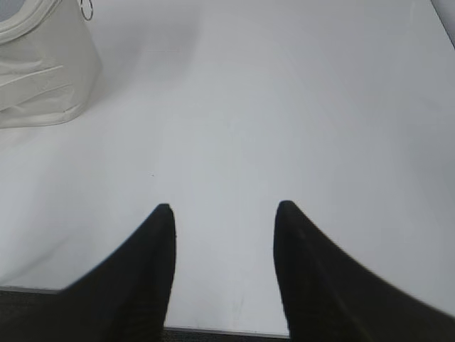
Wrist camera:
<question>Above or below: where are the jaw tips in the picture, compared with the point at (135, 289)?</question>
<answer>above</answer>
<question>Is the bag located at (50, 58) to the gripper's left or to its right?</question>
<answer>left</answer>
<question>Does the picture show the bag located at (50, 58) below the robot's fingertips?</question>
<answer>no</answer>
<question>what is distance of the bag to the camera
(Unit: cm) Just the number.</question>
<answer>36.0</answer>
